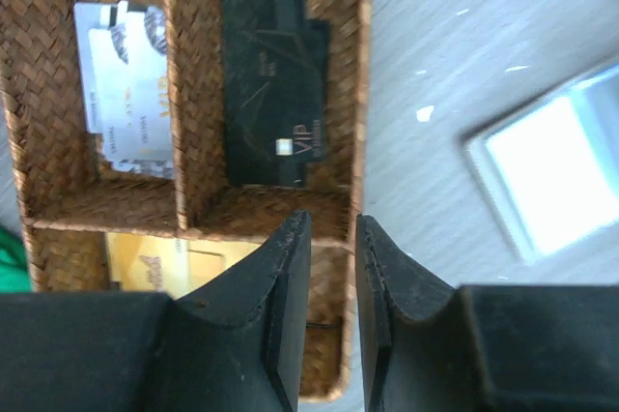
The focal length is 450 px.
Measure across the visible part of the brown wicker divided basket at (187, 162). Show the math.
Physical size ≈ 19.0 cm
Edge pixels: (12, 156), (362, 169)
Size in pixels = √((362 - 12)² + (169 - 156)²) = 350 px
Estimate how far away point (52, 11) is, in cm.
26.6
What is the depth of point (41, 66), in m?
0.260
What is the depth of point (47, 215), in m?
0.258
